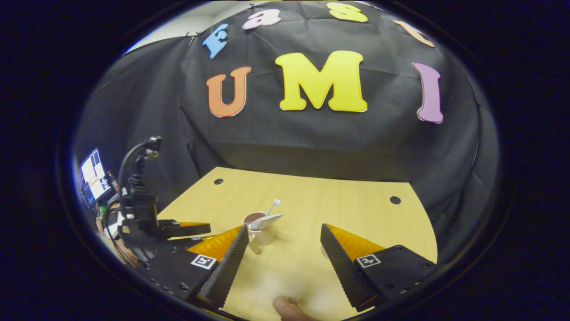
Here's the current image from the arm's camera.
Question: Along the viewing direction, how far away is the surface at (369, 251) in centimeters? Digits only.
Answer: 7.6

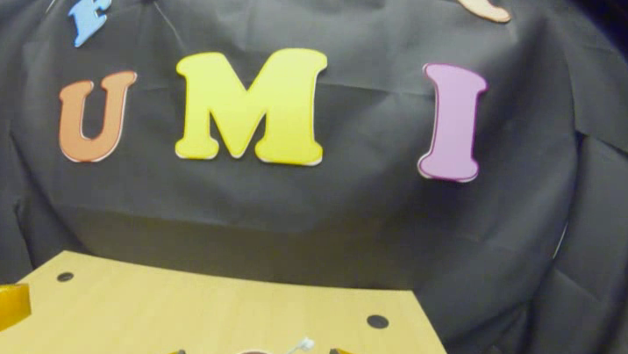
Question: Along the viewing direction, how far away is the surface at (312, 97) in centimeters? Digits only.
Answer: 60.0

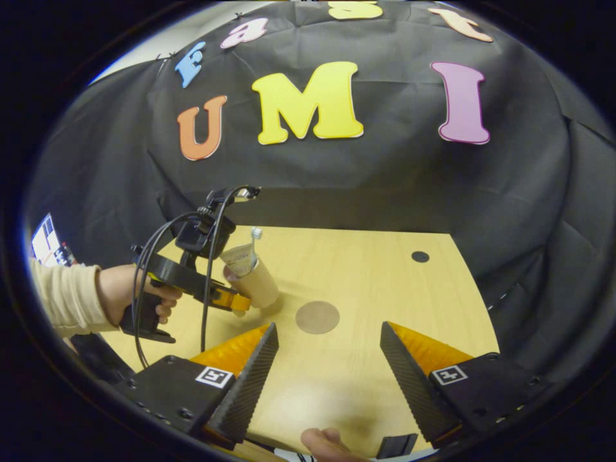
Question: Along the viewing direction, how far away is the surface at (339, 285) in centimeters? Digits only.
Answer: 44.7

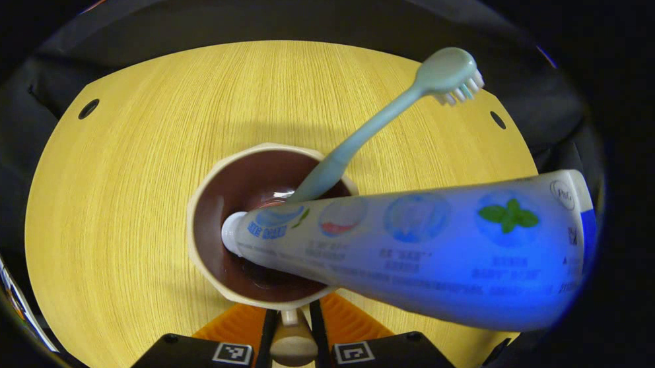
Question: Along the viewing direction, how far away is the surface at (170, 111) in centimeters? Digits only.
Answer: 21.8

